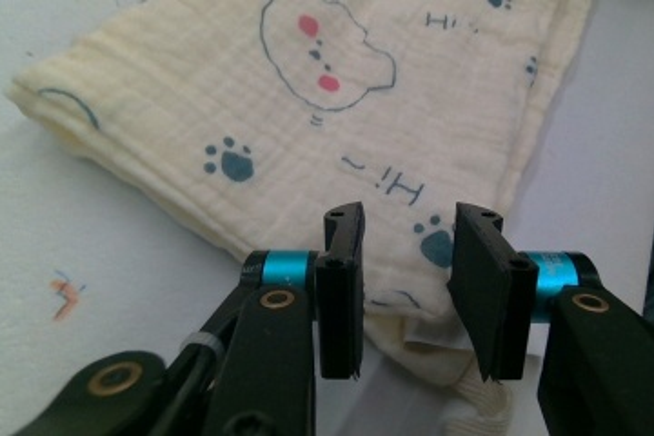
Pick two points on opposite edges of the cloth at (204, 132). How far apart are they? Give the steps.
Physical size: about 14.5 cm
Opposite edges: (10, 89), (510, 201)
Size in the image = sqrt((510 - 10)^2 + (201 - 89)^2) = 512 px
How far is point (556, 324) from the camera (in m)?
0.07
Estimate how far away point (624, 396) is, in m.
0.05
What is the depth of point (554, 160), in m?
0.16
